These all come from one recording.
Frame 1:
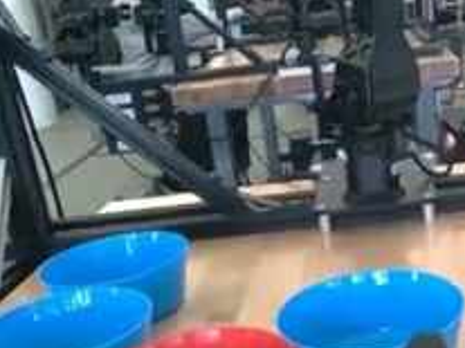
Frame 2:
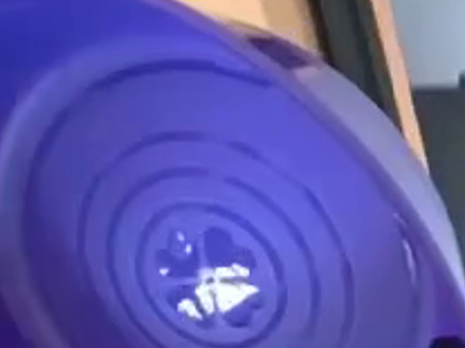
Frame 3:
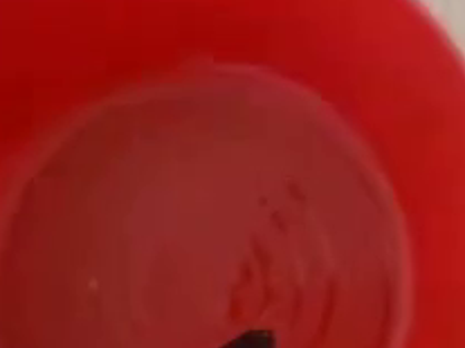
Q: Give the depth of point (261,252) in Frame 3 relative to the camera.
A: About 6.9 inches.
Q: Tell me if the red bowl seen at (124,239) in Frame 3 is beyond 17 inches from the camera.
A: no
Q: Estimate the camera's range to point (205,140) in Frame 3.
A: The camera is 7.2 inches from point (205,140) in Frame 3.
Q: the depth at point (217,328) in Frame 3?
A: About 6.8 inches from the camera.
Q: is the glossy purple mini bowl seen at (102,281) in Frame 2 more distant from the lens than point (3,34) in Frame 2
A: yes
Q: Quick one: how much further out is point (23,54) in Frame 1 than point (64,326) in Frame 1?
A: 8.2 inches farther.
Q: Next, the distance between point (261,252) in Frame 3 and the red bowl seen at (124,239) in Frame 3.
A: Roughly 1.3 inches in a straight line.
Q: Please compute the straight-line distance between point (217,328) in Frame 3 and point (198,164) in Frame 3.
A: About 1.5 inches.
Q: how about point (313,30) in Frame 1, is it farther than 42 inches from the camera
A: yes
